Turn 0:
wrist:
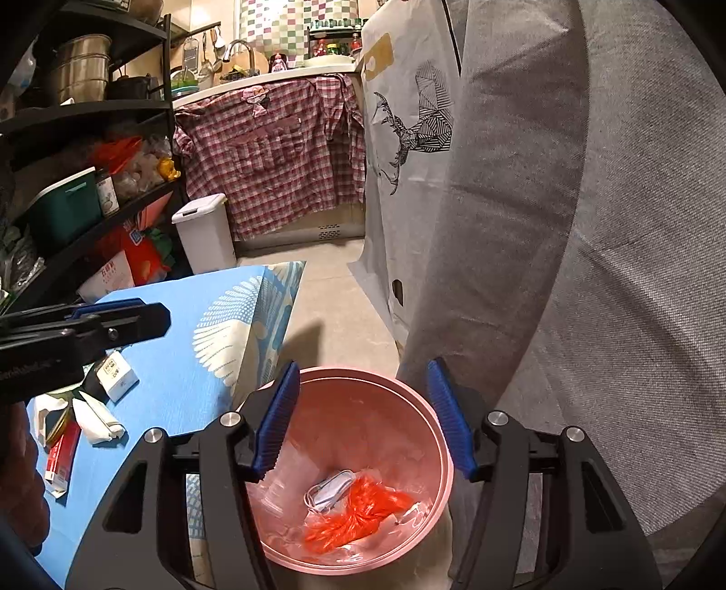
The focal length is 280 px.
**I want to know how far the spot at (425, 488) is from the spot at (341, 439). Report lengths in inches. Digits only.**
7.2

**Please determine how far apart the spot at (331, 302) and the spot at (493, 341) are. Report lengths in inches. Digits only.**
28.7

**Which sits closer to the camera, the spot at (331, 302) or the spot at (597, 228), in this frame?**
spot at (597, 228)

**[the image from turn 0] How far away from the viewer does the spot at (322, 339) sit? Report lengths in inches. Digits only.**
30.9

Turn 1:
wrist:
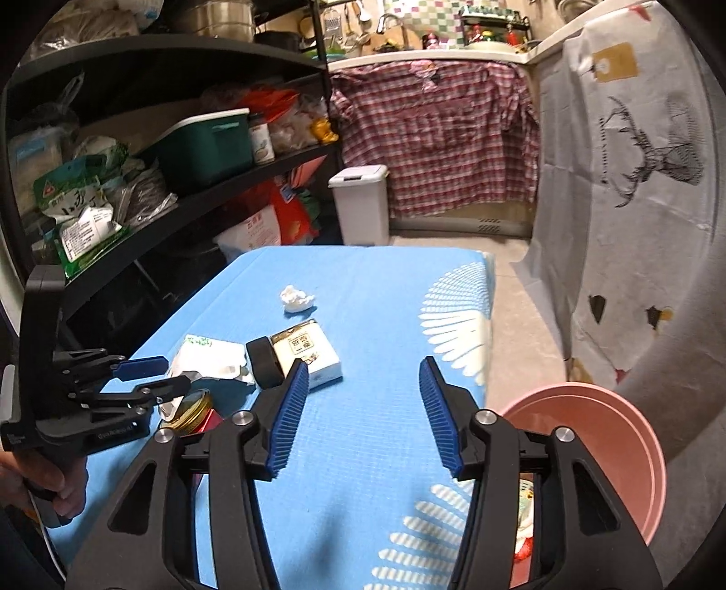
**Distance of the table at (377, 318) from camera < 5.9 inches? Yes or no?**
no

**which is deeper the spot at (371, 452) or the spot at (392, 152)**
spot at (392, 152)

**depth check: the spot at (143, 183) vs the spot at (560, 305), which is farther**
spot at (560, 305)

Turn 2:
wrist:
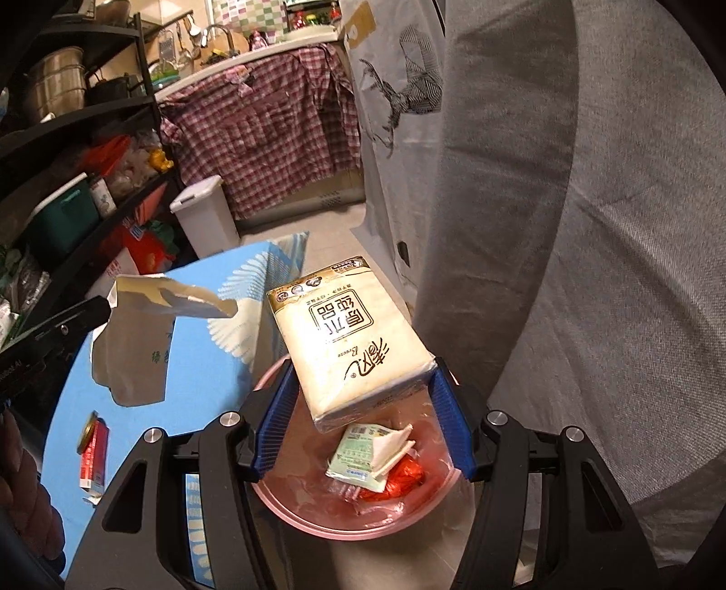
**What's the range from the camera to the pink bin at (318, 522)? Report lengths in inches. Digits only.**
8.2

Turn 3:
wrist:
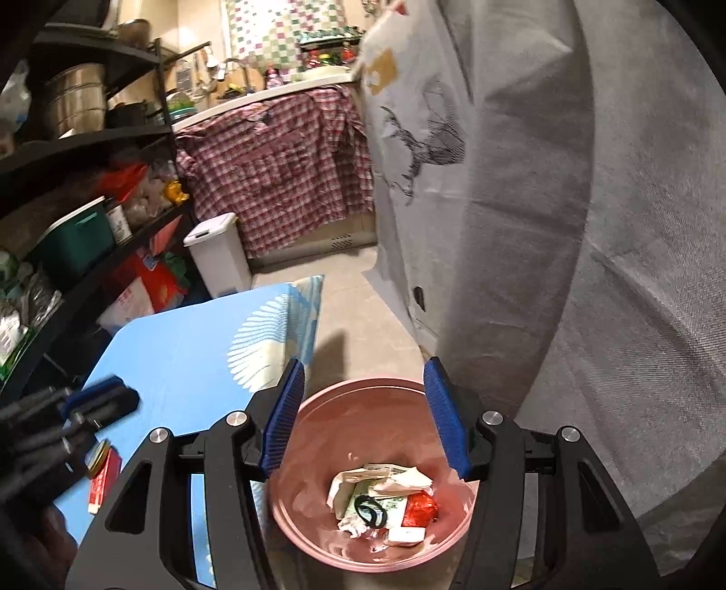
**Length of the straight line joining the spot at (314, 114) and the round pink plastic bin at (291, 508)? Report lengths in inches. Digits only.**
47.0

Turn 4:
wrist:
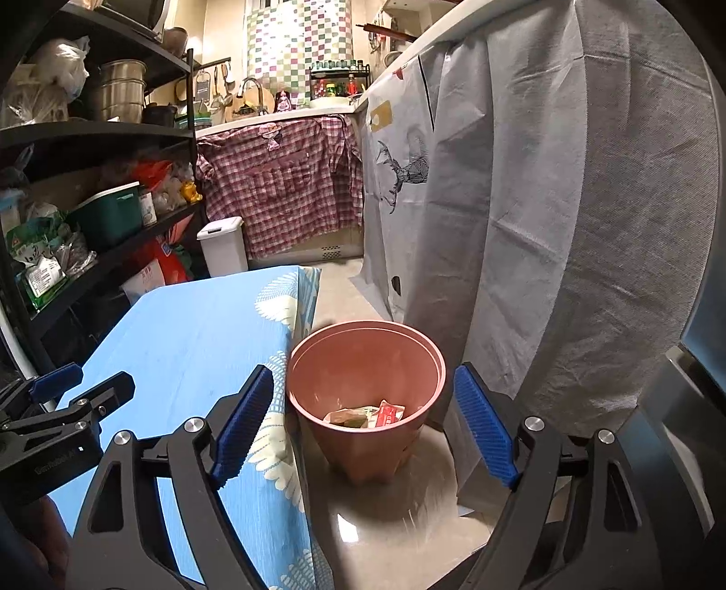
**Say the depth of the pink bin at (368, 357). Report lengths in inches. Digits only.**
21.2

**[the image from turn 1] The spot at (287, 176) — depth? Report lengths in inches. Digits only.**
33.2

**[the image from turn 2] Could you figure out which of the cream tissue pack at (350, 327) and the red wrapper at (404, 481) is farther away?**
red wrapper

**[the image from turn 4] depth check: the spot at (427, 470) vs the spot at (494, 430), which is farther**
spot at (427, 470)

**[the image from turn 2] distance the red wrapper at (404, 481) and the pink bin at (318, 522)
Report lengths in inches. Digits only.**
8.3

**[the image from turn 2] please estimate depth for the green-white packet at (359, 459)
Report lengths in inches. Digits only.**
15.8

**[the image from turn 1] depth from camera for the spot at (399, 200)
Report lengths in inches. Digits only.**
43.4

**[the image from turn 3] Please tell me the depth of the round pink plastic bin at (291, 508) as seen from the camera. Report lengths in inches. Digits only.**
9.4

